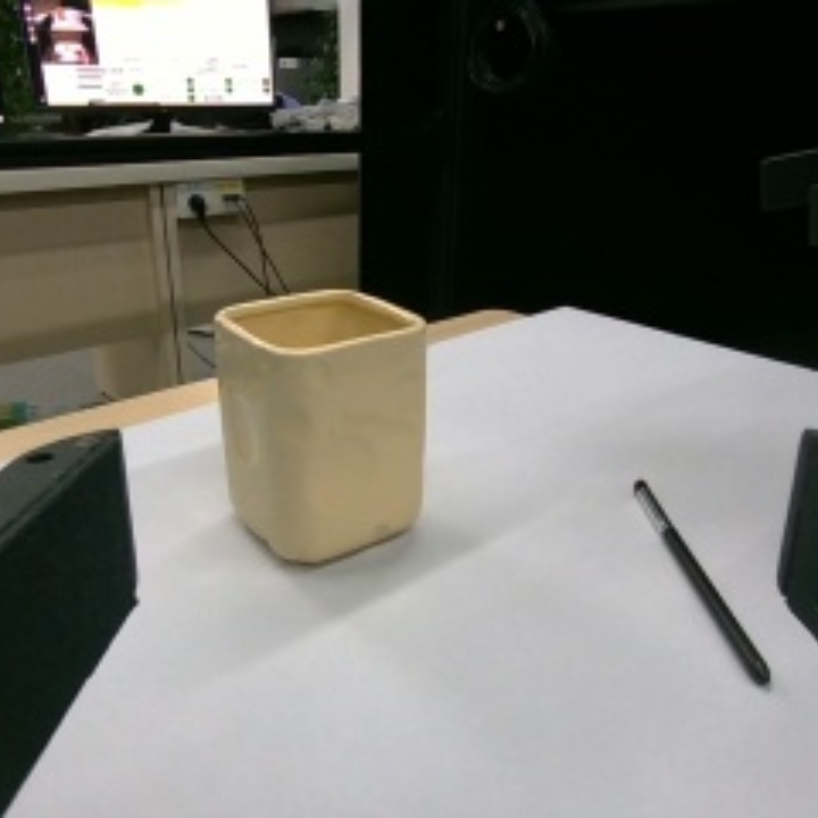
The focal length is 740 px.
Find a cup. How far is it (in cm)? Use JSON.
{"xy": [318, 417], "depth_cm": 31.2}
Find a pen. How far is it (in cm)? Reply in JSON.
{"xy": [703, 581], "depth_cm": 33.3}
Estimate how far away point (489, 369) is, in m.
0.604
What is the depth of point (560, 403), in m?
0.540
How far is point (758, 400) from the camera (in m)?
0.551
